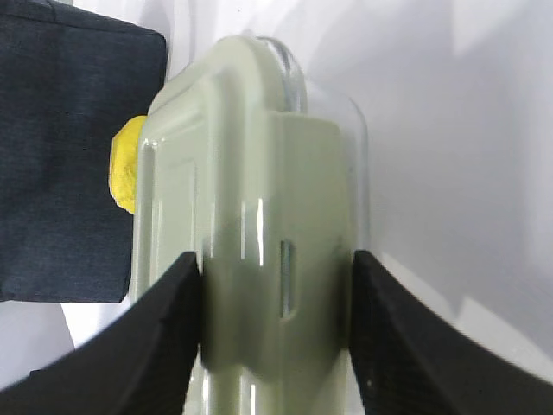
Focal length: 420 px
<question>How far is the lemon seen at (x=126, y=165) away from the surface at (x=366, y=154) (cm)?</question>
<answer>17.5 centimeters</answer>
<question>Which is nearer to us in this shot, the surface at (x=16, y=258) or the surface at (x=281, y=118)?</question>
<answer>The surface at (x=281, y=118)</answer>
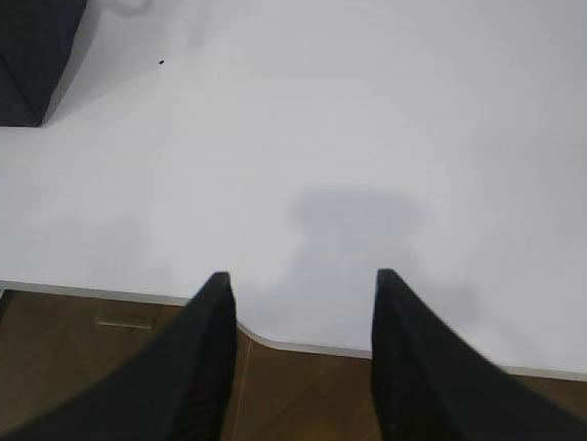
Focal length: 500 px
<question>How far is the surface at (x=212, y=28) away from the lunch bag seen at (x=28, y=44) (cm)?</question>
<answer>17.9 centimeters</answer>
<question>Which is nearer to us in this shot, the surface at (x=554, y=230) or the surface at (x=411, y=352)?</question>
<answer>The surface at (x=411, y=352)</answer>
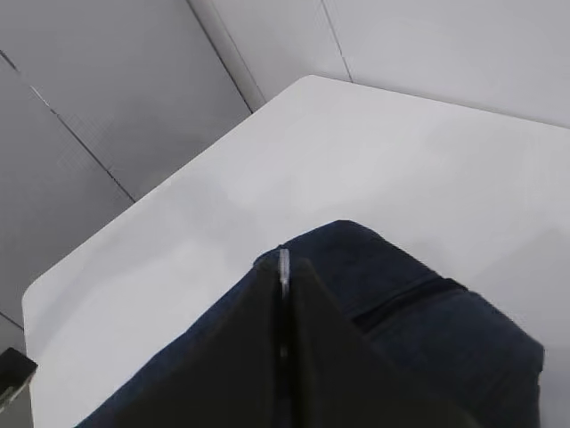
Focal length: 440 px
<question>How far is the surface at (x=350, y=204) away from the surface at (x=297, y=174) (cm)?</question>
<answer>11.8 centimeters</answer>
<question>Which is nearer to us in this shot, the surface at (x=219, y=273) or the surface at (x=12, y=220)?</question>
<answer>The surface at (x=219, y=273)</answer>
